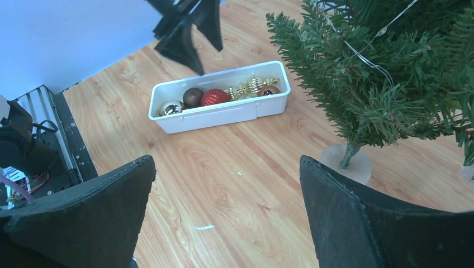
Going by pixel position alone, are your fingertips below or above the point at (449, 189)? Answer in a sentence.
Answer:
In the camera image, the fingertips are above the point at (449, 189).
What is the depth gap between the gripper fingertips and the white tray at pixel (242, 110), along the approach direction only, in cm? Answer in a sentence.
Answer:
Depth-wise, along the approach, the white tray at pixel (242, 110) lies in front of the fingers by 24.3 cm.
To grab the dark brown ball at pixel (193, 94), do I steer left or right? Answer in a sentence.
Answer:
Horizontally, the dark brown ball at pixel (193, 94) is offset from the gripper to the left.
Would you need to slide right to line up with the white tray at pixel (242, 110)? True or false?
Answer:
true
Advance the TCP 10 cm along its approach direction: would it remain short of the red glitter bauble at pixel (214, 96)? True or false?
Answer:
true
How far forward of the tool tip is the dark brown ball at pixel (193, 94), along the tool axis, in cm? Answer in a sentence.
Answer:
The gripper's remaining advance to be level with the dark brown ball at pixel (193, 94) is 29.3 cm.
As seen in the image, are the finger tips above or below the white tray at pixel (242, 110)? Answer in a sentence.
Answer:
In the image, the finger tips are below the white tray at pixel (242, 110).
